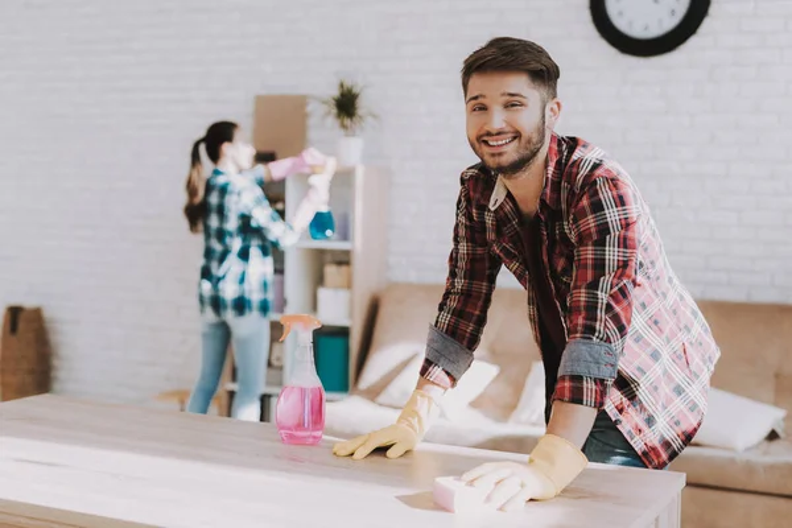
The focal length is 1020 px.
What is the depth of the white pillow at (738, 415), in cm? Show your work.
Endpoints: (705, 412), (783, 435)
Physical size ≈ 29.2 cm
Size in pixels = √((783 - 705)² + (435 - 412)²) = 81 px
Depth = focal length × physical size / size in pixels = 1020 × 29.2 / 81 = 367.7 cm
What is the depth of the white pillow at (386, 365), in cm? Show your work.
Endpoints: (356, 385), (424, 345)
Physical size ≈ 34.8 cm
Size in pixels = √((424 - 356)² + (385 - 345)²) = 79 px
Depth = focal length × physical size / size in pixels = 1020 × 34.8 / 79 = 449.3 cm
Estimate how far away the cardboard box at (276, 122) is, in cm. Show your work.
Endpoints: (280, 94), (280, 158)
Physical size ≈ 31.7 cm
Size in pixels = 158 - 94 = 64 px
Depth = focal length × physical size / size in pixels = 1020 × 31.7 / 64 = 505.2 cm
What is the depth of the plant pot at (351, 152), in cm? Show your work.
Endpoints: (350, 135), (350, 166)
Physical size ≈ 14.0 cm
Size in pixels = 166 - 135 = 31 px
Depth = focal length × physical size / size in pixels = 1020 × 14.0 / 31 = 460.6 cm
